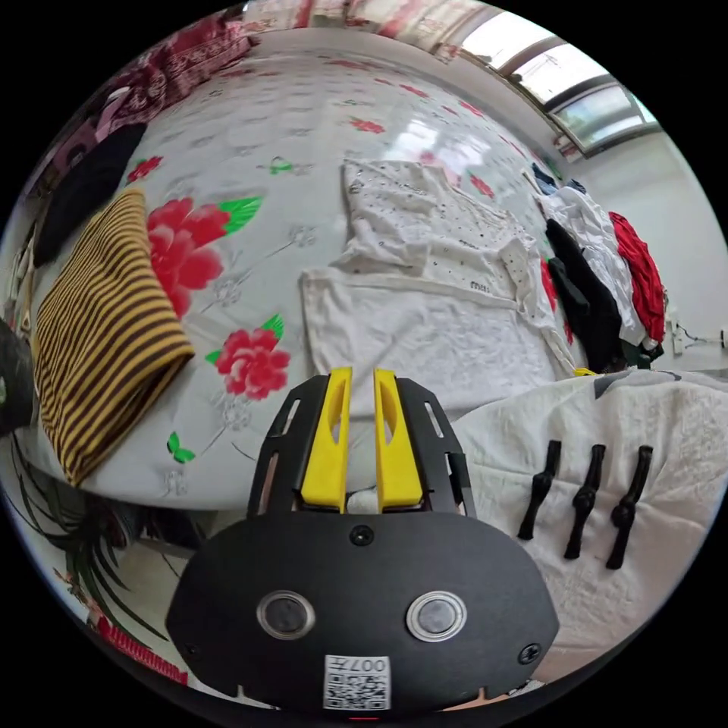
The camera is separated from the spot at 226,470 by 17.0 cm.
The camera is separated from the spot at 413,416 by 8.8 cm.
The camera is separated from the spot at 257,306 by 19.6 cm.
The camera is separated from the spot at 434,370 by 25.2 cm.
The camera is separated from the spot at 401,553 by 4.2 cm.
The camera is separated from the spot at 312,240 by 21.7 cm.
